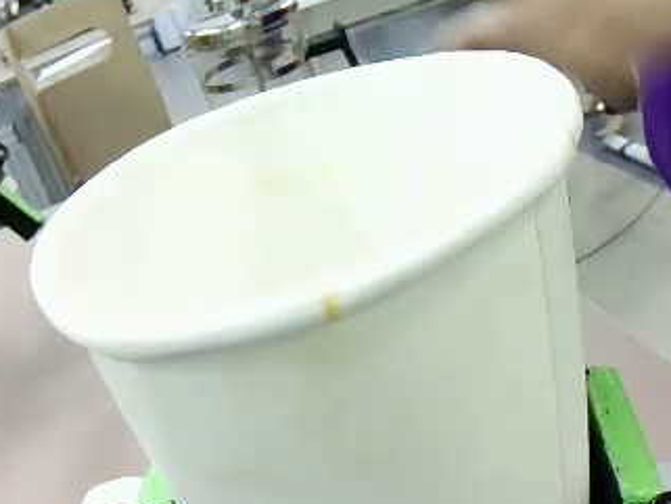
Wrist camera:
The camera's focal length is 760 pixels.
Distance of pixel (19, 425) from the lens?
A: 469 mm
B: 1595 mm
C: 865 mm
A
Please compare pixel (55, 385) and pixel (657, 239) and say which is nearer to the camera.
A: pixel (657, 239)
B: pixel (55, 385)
B
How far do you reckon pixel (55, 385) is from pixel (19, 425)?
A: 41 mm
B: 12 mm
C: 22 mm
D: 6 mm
A
